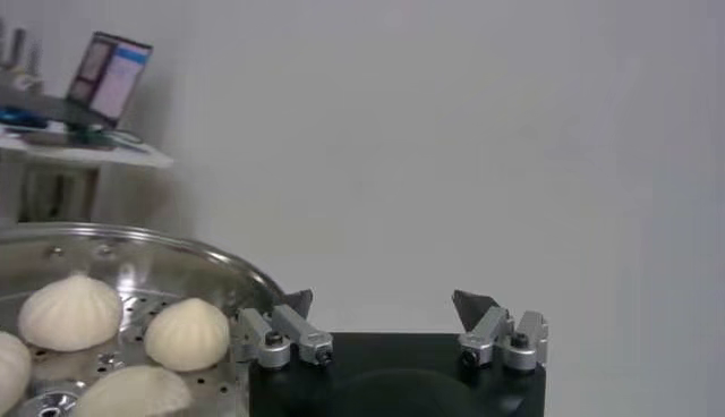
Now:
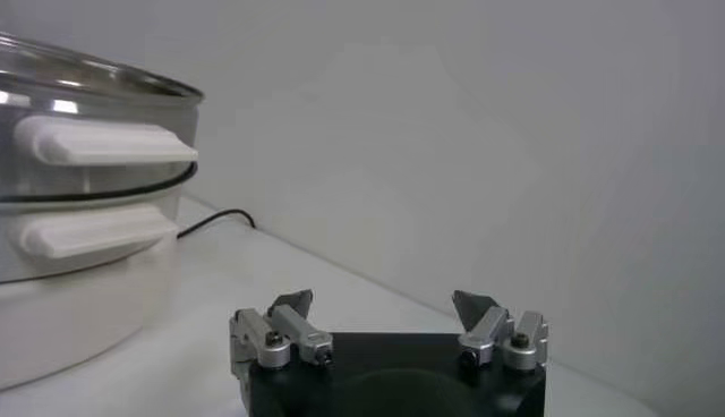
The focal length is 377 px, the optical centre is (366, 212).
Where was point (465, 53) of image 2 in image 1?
[613, 270]
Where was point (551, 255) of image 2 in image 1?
out of view
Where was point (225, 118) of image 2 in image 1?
[331, 274]
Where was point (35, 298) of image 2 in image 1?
out of view
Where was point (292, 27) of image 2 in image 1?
[407, 200]
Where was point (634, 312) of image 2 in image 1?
out of view
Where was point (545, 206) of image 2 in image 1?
out of view
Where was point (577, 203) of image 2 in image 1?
out of view
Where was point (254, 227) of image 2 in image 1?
hidden
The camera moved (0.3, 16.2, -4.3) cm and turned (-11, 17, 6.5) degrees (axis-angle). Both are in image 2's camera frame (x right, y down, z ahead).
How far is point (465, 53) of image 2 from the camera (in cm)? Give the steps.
In image 1: (613, 270)
Lens distortion: small
Without the rotation = (613, 270) rotated by (11, -17, -6.5) degrees = (475, 175)
Disparity in y = 175 - 53 = 122 px
Pixels from centre = 175 - 212 = -37 px
Depth = (focal length × move down - pixels from centre × move ahead) / disparity = (377 × 16.2 - (-37) × (-4.3)) / 122 = (6107.4 - 159.1) / 122 = 5948.3 / 122 = 48.8 cm
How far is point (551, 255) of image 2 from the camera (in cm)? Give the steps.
In image 1: out of view, so can't triangulate
Estimated depth ≈ 48.0 cm
